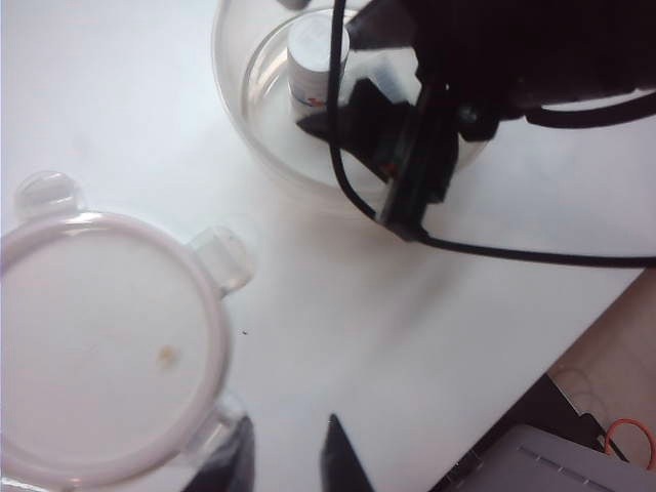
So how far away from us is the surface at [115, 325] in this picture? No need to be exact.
Around 11 in.
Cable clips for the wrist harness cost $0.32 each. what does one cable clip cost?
Each cable clip costs $0.32.
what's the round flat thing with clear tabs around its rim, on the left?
a container lid
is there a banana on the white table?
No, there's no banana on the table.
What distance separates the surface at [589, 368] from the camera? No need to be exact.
Around 42 in.
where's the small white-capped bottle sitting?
in the clear round container
